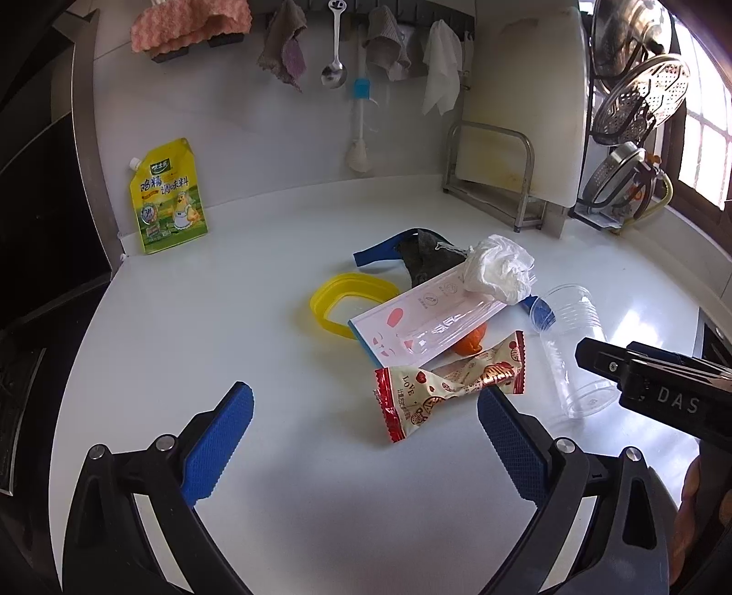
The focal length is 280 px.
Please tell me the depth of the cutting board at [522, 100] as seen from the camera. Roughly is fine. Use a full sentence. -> Judging by eye, the cutting board at [522, 100] is 32 centimetres from the camera.
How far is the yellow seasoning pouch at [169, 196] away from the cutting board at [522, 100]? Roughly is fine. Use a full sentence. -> The direct distance between the yellow seasoning pouch at [169, 196] and the cutting board at [522, 100] works out to 61 centimetres.
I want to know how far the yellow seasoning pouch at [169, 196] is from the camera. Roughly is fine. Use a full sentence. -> From the viewpoint of this photo, the yellow seasoning pouch at [169, 196] is 35 centimetres away.
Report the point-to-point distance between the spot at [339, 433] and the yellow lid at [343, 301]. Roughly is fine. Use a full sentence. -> Taking depth into account, the spot at [339, 433] and the yellow lid at [343, 301] are 13 centimetres apart.
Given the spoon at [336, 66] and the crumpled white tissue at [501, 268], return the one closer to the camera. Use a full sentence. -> Of the two, the spoon at [336, 66] and the crumpled white tissue at [501, 268], the one nearest the camera is the crumpled white tissue.
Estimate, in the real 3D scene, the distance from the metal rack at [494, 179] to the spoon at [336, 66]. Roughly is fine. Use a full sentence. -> The real-world distance between the metal rack at [494, 179] and the spoon at [336, 66] is approximately 33 centimetres.
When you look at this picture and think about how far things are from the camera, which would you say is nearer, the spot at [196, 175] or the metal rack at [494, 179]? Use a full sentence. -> Comparing the spot at [196, 175] and the metal rack at [494, 179], the smaller distance from the camera belongs to the spot at [196, 175].
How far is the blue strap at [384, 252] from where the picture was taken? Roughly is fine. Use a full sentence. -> The distance from the camera to the blue strap at [384, 252] is 29 centimetres.
